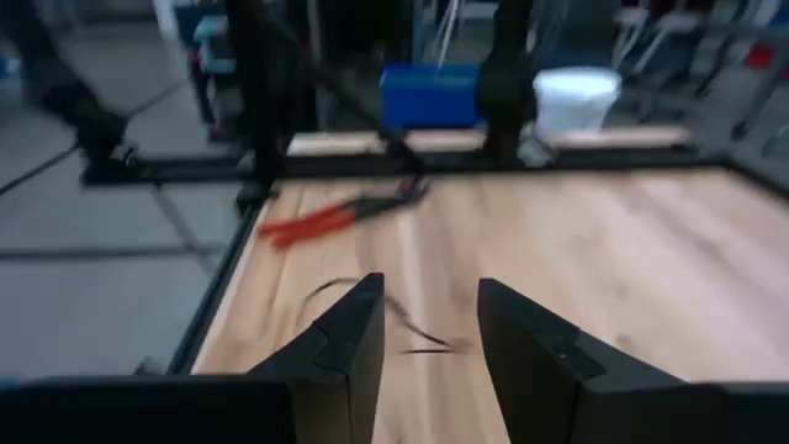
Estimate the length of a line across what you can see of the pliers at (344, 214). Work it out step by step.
Actual span ≈ 21.5 cm
Opposite edges: (272, 236), (426, 191)
Span in the image = √((426 - 272)² + (236 - 191)²) = 160 px
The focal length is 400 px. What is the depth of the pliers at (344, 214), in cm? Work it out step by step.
Distance from the camera = focal length · actual span / span in the image = 400 · 21.5 / 160 = 53.8 cm
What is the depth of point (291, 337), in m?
0.353
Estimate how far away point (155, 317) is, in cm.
139.3
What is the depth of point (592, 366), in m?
0.061
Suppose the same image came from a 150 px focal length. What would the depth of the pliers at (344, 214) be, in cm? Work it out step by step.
Distance from the camera = focal length · actual span / span in the image = 150 · 21.5 / 160 = 20.2 cm
